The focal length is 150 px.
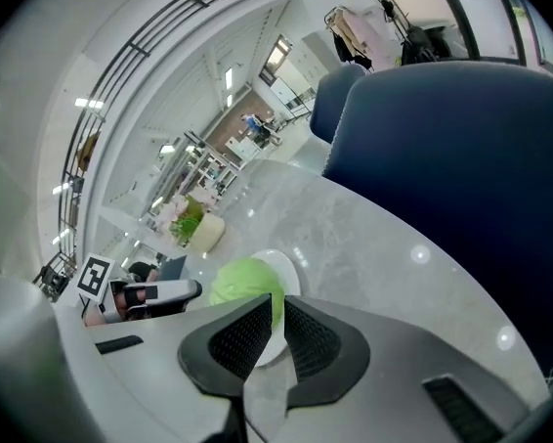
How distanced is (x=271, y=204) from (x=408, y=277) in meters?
0.269

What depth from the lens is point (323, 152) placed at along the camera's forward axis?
84.79 inches

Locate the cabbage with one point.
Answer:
(248,282)

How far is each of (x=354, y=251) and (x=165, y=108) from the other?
3888 mm

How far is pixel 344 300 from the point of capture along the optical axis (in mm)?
115

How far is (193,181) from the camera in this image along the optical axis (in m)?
2.401

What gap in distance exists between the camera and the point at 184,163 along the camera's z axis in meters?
2.402

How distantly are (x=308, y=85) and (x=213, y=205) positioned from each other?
4.813 m

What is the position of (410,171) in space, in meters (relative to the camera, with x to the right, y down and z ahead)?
(0.137, -0.051, 0.115)

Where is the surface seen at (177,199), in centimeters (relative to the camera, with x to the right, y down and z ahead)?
(-29.1, -6.3, 38.4)

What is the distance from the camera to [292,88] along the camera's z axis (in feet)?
12.246

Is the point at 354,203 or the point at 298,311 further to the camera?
the point at 354,203

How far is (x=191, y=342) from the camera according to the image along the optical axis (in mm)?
46

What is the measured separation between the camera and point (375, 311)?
9.2 cm

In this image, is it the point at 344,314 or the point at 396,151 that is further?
the point at 396,151

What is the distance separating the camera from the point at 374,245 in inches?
4.78

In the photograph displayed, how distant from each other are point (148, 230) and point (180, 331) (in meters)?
3.325

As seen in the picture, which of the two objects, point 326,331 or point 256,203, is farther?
point 256,203
